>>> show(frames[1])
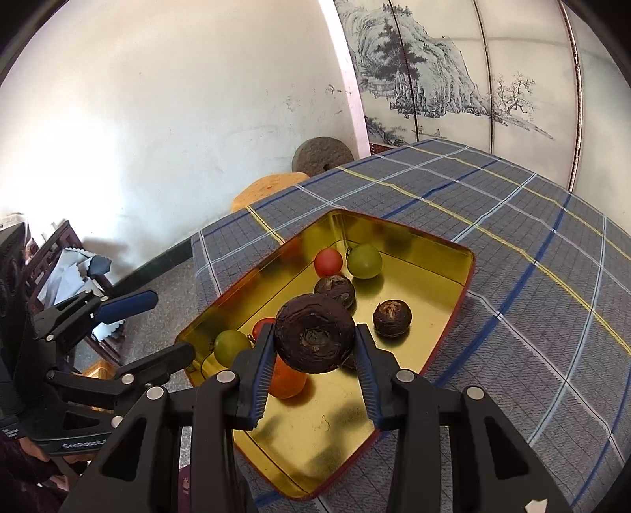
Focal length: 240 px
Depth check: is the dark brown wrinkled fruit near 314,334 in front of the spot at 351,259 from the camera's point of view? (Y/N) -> Y
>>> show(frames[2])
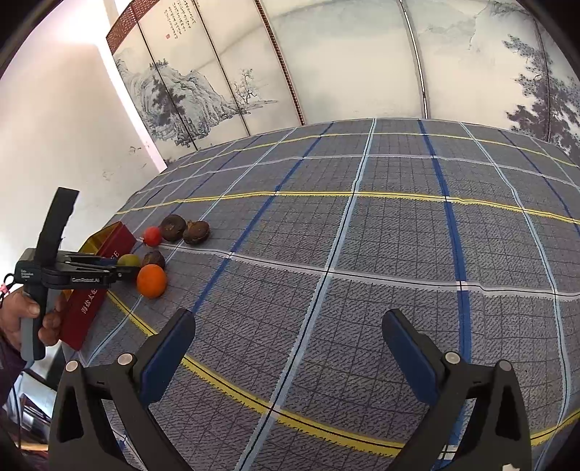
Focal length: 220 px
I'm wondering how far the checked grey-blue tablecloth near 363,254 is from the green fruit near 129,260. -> 11.1 in
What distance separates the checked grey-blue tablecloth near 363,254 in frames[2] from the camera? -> 6.9 in
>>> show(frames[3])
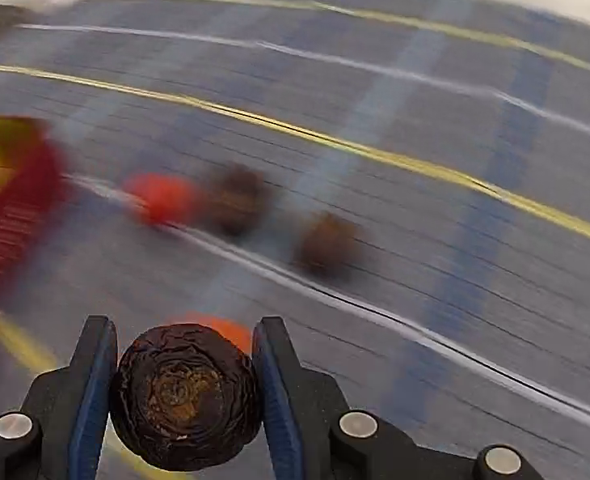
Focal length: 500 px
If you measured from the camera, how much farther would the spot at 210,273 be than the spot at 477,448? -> 2.8 in
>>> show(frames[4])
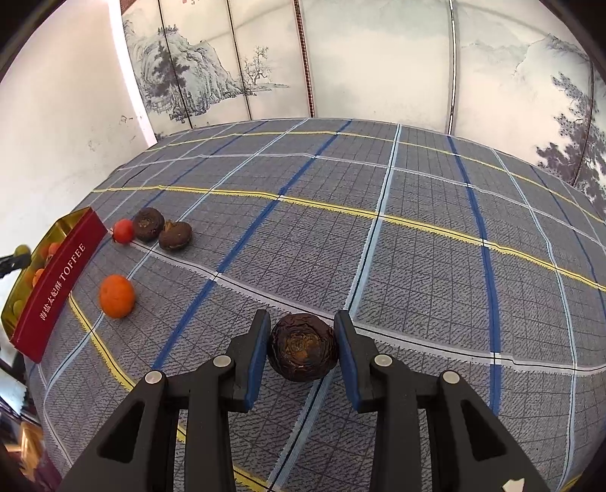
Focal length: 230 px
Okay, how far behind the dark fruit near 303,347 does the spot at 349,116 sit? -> 23.8 in
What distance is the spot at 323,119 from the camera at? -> 17.8 in
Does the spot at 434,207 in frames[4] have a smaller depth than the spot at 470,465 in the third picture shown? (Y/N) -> N
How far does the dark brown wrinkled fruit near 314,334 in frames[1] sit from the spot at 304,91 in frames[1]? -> 67.7 in
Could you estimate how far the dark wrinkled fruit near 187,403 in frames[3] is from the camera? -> 3.7 in
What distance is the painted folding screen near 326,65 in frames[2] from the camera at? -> 23.6 in
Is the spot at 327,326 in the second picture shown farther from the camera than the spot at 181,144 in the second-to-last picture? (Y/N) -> N
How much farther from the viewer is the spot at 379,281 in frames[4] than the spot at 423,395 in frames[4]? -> 3.7 in
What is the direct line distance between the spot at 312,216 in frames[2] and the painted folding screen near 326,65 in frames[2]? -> 28.8 in
